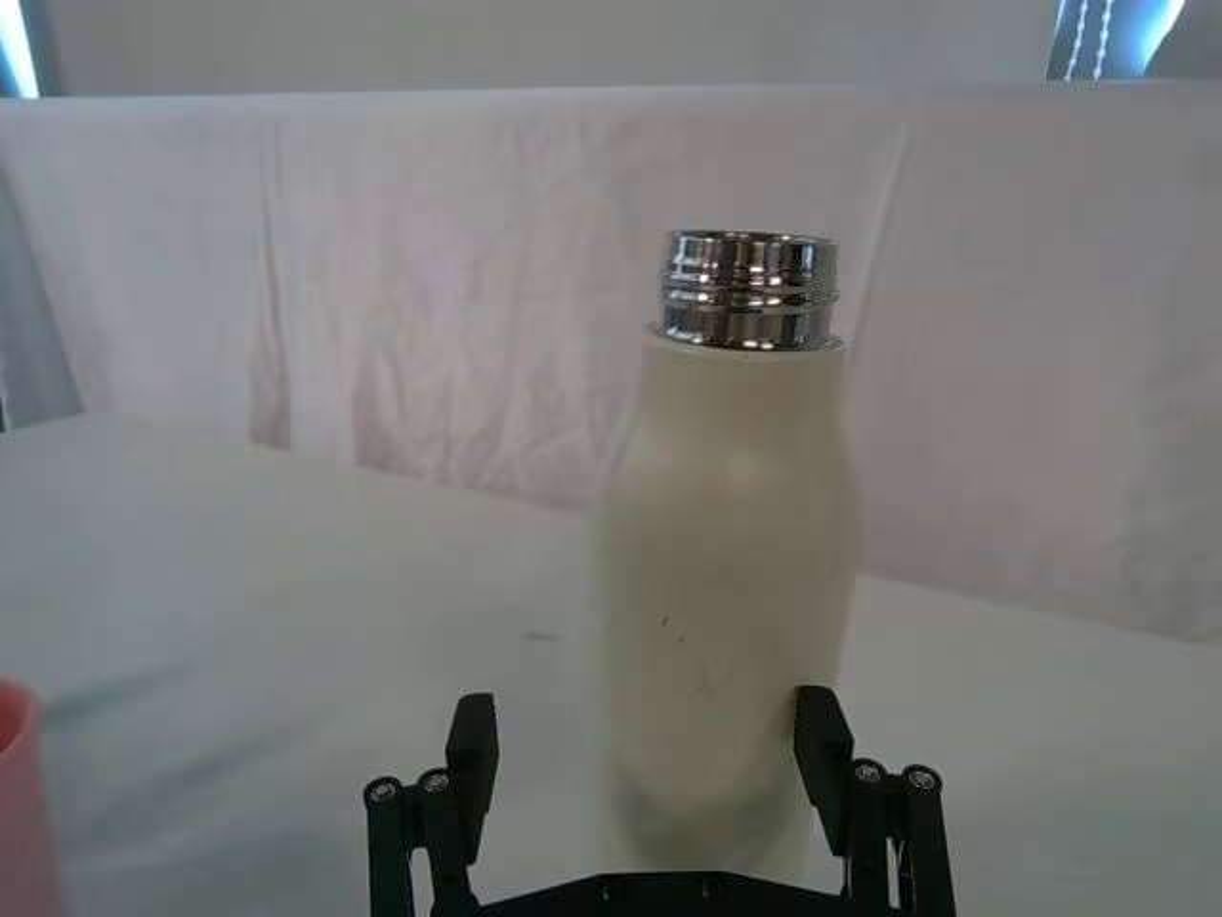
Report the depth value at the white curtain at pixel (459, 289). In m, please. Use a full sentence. Relative to the camera, the white curtain at pixel (459, 289) sits at a depth of 0.631 m.
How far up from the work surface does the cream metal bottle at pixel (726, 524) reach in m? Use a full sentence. In this pose, the height of the cream metal bottle at pixel (726, 524) is 0.221 m.
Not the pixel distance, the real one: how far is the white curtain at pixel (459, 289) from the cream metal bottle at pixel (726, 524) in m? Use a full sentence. The 3D distance between the white curtain at pixel (459, 289) and the cream metal bottle at pixel (726, 524) comes to 0.531 m.
